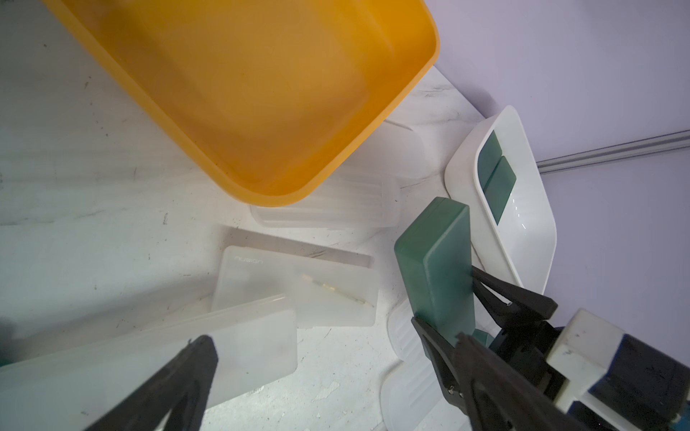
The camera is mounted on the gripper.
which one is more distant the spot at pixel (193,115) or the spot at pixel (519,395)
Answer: the spot at pixel (193,115)
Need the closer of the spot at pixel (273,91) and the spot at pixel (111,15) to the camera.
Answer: the spot at pixel (111,15)
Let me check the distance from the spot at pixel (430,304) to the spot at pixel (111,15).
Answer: about 363 mm
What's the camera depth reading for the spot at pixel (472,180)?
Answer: about 408 mm
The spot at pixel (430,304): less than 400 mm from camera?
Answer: yes
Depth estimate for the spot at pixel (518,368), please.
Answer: about 215 mm
